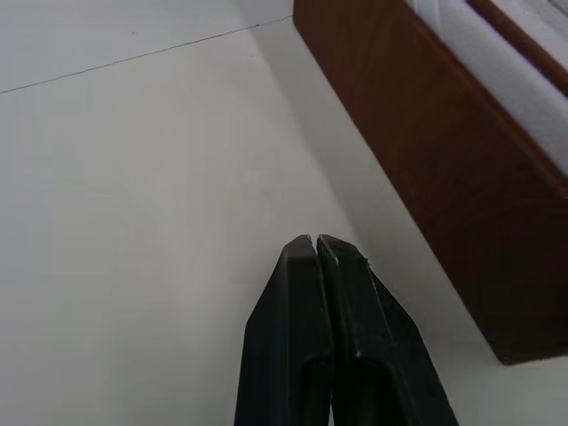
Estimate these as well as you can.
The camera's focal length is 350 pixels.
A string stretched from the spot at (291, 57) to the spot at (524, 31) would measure 12 cm.
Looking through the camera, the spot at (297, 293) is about 7 cm away.
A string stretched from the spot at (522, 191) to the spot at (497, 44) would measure 3 cm.
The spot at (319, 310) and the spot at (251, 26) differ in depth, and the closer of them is the spot at (319, 310).
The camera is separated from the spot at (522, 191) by 8 cm.
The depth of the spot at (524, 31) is 7 cm.
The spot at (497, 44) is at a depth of 8 cm.
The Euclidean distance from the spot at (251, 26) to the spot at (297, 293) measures 17 cm.
